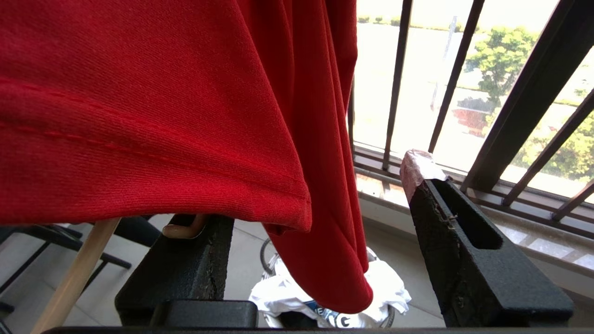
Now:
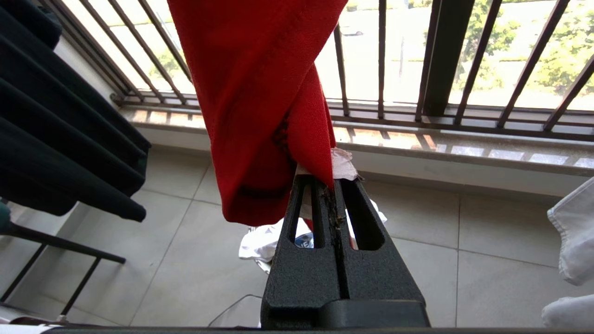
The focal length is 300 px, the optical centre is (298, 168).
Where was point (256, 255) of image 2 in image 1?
[265, 309]
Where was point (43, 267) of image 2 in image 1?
[52, 255]
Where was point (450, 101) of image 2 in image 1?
[502, 177]
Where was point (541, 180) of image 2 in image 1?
out of view
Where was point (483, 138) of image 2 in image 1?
[532, 226]
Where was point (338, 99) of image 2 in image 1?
[378, 149]
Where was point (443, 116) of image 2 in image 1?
[491, 193]
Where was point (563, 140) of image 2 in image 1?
out of view
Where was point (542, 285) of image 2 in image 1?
out of view
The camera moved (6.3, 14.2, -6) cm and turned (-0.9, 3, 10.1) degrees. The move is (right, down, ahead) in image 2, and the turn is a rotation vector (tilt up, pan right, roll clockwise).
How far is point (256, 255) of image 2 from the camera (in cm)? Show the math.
In image 1: (265, 309)
Lens distortion: small
Corrected for the turn = (265, 309) rotated by (0.9, -3, -10.1) degrees = (274, 309)
Disparity in y = 309 - 255 = 54 px
Pixels from centre = 309 - 168 = 141 px
Depth = (focal length * move down - pixels from centre * move ahead) / disparity = (300 * 14.2 - 141 * (-6)) / 54 = (4260 - (-846)) / 54 = 5106 / 54 = 94.6 cm
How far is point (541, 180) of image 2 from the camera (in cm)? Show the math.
In image 1: out of view, so can't triangulate
Depth ≈ 98.5 cm
